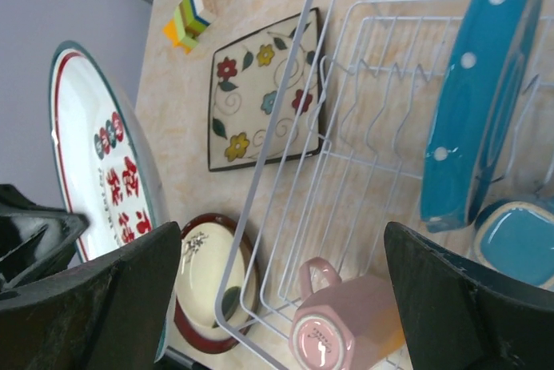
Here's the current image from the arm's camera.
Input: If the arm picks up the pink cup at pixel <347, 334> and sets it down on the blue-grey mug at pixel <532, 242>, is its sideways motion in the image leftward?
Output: No.
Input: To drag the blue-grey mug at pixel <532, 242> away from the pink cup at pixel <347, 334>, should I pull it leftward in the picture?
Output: No.
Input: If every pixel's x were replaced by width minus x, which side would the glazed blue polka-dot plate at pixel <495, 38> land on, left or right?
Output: Left.
